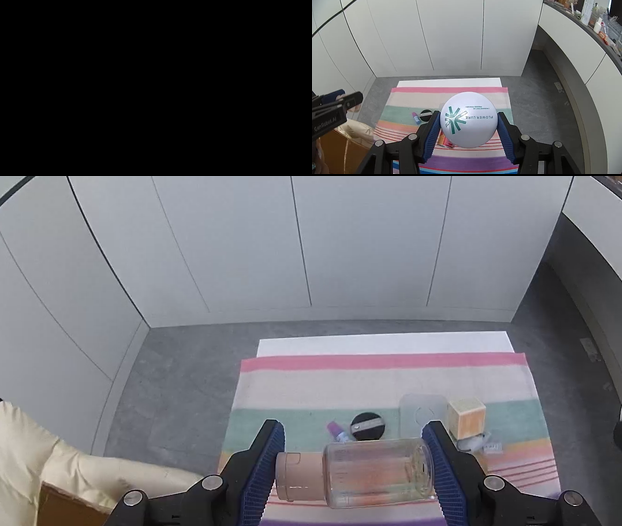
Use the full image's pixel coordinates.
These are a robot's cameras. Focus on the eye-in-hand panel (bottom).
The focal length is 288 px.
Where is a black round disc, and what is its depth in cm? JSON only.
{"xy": [366, 427], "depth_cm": 45.8}
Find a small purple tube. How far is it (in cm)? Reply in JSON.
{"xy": [337, 430], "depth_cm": 46.5}
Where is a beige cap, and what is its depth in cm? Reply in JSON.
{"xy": [297, 477], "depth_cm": 9.8}
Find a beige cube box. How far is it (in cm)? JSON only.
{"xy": [467, 418], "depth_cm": 41.4}
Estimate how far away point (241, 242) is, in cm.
89.2
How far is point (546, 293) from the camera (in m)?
1.326
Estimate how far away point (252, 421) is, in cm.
48.0
